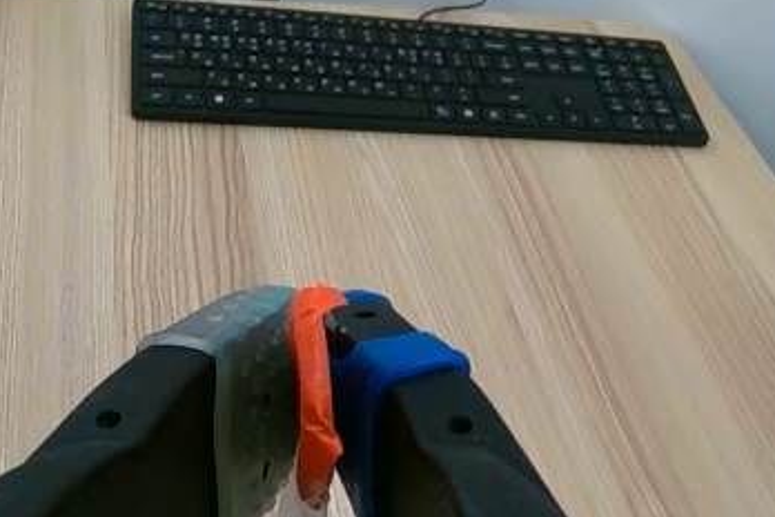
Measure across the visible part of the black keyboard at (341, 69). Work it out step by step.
True span ≈ 40.9 cm
Edge pixels: (134, 59), (684, 88)
Span in the image = sqrt((684 - 134)^2 + (88 - 59)^2) = 551 px
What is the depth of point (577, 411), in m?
0.47
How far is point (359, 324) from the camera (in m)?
0.12
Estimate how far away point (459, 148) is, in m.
0.60
